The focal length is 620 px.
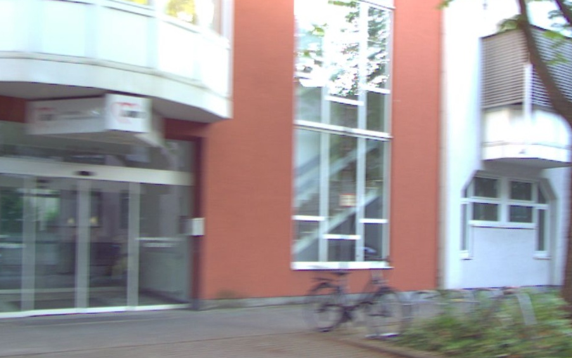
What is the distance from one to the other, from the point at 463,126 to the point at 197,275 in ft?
26.0

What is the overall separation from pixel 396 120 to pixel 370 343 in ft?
24.3

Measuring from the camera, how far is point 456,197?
15397mm

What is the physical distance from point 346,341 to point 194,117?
512cm

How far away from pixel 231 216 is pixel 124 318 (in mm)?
3174

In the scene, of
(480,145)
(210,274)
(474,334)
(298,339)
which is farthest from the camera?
(480,145)

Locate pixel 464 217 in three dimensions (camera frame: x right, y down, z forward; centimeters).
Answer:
(453, 95, 1606)

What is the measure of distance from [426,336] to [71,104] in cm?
606

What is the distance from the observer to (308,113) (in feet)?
50.5

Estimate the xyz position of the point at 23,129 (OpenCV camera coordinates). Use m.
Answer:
(-4.82, -0.87, 11.33)

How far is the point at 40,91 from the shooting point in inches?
373

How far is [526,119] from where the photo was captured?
1544 cm

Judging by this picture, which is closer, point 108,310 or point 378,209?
point 108,310

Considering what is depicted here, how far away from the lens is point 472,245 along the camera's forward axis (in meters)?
16.2

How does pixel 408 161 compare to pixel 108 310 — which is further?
pixel 408 161

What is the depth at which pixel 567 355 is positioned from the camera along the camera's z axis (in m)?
6.73

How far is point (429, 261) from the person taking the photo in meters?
15.1

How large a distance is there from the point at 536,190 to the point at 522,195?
106cm

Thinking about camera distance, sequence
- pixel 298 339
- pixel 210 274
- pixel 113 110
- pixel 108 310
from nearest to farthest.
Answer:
pixel 298 339 → pixel 113 110 → pixel 108 310 → pixel 210 274

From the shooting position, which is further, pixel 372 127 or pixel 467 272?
pixel 467 272

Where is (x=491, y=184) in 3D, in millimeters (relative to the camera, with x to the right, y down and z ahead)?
(5438, 159, 16875)

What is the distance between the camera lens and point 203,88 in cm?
1043

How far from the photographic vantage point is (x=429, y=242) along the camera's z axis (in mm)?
15128
